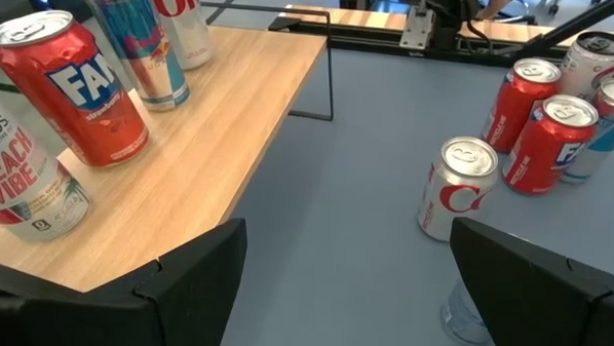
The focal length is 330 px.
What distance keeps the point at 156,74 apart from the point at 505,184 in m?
0.46

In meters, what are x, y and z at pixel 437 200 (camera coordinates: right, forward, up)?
(0.143, 0.357, -0.030)

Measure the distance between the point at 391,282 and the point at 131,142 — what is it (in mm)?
311

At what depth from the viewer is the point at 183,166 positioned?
31.9cm

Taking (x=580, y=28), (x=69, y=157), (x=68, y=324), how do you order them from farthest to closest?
(x=580, y=28) > (x=69, y=157) > (x=68, y=324)

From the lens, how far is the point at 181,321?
6.7 centimetres

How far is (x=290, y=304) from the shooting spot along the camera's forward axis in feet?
1.22

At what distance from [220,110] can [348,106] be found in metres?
0.28

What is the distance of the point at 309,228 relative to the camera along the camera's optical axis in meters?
0.43

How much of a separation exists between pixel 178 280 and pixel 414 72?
664 mm

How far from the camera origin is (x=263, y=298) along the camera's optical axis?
0.38 meters

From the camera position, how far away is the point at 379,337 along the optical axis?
34.0 cm

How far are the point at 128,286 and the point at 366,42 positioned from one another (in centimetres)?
73.0

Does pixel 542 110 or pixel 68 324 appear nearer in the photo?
pixel 68 324

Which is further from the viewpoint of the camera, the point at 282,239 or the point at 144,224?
the point at 282,239

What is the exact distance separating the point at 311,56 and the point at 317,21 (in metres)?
0.42

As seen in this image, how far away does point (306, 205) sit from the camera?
459 mm

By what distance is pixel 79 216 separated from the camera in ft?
0.92

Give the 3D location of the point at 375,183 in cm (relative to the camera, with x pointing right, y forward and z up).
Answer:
(9.8, 47.4, -1.5)

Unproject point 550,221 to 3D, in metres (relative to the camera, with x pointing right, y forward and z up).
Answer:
(0.311, 0.409, -0.062)

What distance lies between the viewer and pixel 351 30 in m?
0.75

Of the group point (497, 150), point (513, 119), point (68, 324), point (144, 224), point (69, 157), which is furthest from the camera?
point (497, 150)
